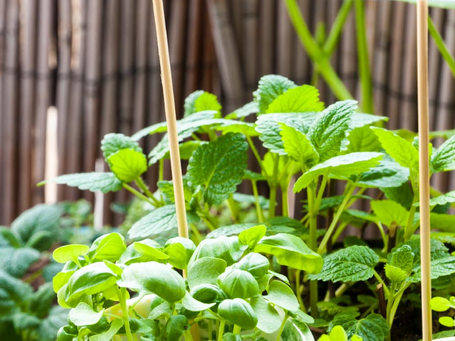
how long is the thing, the serrated leaf located at x=340, y=167
[cm] Leave out the unit.

4.3

Give me the direct distance from the serrated leaf located at x=340, y=167 to the wooden stake located at x=169, y=102. [cm] Leave out the unit.

8.4

